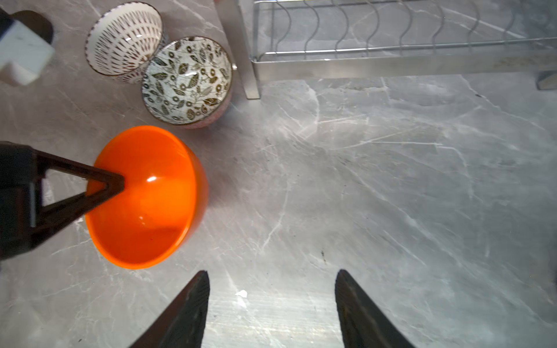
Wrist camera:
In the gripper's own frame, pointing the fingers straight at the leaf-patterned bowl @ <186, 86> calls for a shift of 12.8cm left and 6.3cm up.
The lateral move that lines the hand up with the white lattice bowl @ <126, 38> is 22.7cm left.
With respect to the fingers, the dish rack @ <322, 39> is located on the right.
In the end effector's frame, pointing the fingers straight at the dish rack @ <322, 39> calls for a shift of 7.3cm right and 12.2cm up.
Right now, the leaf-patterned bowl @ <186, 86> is 28.1cm from the gripper tips.
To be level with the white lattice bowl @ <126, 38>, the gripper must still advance 28.8cm.
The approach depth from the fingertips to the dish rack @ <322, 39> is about 28.9cm.
